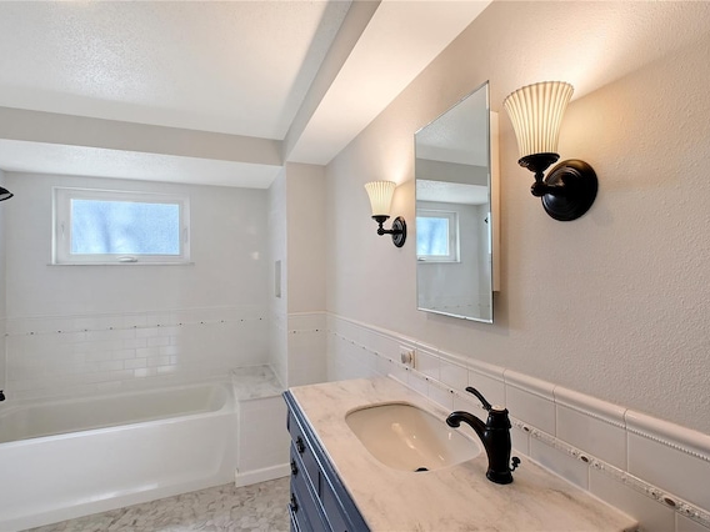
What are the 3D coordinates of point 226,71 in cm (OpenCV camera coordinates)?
(-66, -100, 185)

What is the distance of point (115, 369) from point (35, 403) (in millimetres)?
553

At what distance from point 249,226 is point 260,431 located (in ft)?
6.26

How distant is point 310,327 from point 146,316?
1632 mm

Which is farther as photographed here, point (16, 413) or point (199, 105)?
point (16, 413)

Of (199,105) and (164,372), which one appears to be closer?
(199,105)

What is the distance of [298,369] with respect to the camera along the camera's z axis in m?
2.73

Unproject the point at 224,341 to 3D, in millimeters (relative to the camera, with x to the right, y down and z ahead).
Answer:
(-1261, 734, 3482)

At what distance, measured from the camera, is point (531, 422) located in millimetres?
965

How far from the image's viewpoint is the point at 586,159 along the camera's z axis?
0.84 meters

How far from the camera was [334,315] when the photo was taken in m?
2.63

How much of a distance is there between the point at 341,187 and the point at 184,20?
1282 millimetres

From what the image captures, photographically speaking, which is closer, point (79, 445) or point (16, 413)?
point (79, 445)

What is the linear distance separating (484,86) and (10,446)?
323cm

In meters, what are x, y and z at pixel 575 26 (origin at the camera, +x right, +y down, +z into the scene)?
(0.55, -0.60, 0.87)

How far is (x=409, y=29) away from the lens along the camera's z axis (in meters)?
1.25

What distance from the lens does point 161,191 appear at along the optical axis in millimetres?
3341

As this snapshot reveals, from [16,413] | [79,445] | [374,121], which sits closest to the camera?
[374,121]

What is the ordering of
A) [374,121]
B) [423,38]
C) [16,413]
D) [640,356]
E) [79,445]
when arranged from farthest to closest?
1. [16,413]
2. [79,445]
3. [374,121]
4. [423,38]
5. [640,356]

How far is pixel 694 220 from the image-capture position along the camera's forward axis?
65 centimetres

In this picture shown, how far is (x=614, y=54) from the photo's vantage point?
78 cm

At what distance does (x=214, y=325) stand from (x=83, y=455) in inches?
53.3

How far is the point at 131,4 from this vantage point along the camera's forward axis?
4.61 feet
